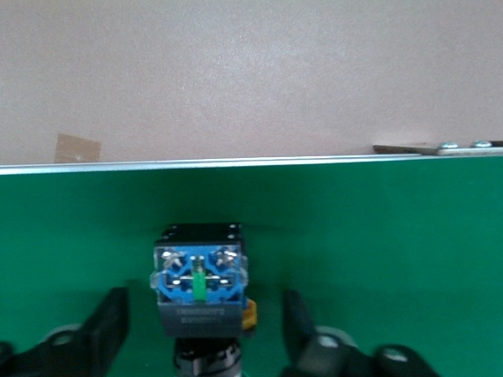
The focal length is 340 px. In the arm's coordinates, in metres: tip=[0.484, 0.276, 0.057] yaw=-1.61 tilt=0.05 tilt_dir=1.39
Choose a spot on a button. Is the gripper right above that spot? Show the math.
Button: at (198, 289)
Going straight down, the gripper lands at: (207, 304)
Gap right in the picture ≈ 0.001 m
Gap up in the picture ≈ 0.023 m
Picture right, in the arm's axes = (cos(yaw), sin(yaw)) = (cos(-1.61), sin(-1.61)) = (-0.039, -0.999)
Picture up, in the arm's axes = (-sin(yaw), cos(yaw)) = (0.999, -0.039)
Move = gap right × picture right + gap up × picture up = 0.001 × (-0.039, -0.999) + 0.023 × (0.999, -0.039) = (0.023, -0.002) m
New position = tip + move = (0.484, 0.276) + (0.023, -0.002) = (0.507, 0.274) m
Length of the move = √(0.023² + (-0.002)²) = 0.023 m
Lined up (within 0.02 m)? 0.023 ≥ 0.02, so no
